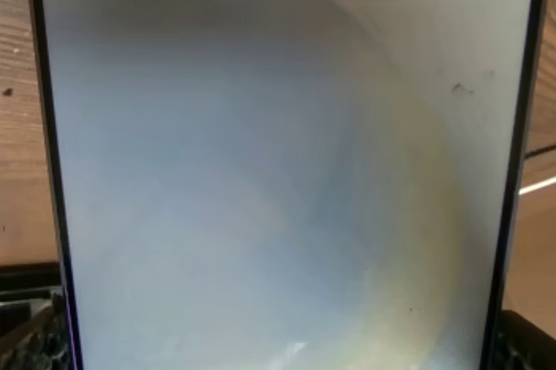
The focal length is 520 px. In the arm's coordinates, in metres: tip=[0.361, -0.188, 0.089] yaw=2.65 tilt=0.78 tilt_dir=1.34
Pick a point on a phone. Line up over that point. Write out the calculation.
Phone: at (287, 8)
Where the gripper would land: (278, 333)
Offset right in the image ~ 0.010 m
Offset up in the image ~ 0.042 m
Image right, in the arm's axes = (cos(yaw), sin(yaw)) = (cos(2.65), sin(2.65)) = (-0.882, 0.472)
Image up, in the arm's axes = (-sin(yaw), cos(yaw)) = (-0.472, -0.882)
Move = offset right * image right + offset up * image up = 0.010 * (-0.882, 0.472) + 0.042 * (-0.472, -0.882) = (-0.029, -0.032) m
Goal = tip + move = (0.361, -0.188) + (-0.029, -0.032) = (0.332, -0.220) m
Length of the move = sqrt((-0.029)**2 + (-0.032)**2) = 0.043 m
Already lined up (within 0.02 m)? 0.043 >= 0.02, so no
